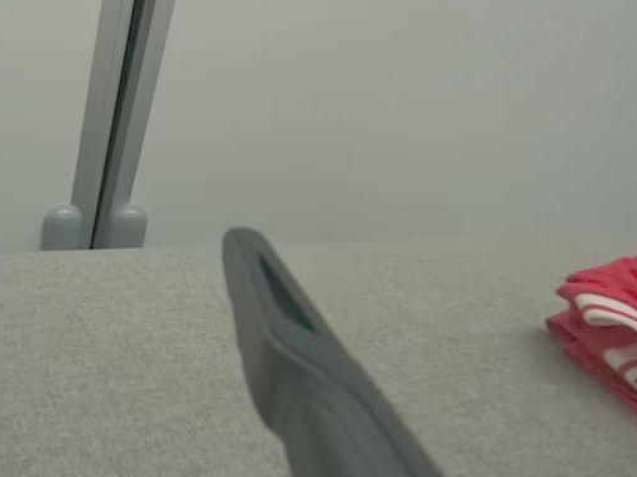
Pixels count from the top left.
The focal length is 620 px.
<question>how far away is the spot at column 512, row 327 from the camera in this shot</question>
<answer>It's 0.350 m away.</answer>
<question>Need depth of the spot at column 374, row 250 from the camera.</question>
<answer>Maybe 0.394 m.</answer>
<question>Is the spot at column 171, row 85 less than 0.9 m from the camera?</question>
<answer>Yes.</answer>
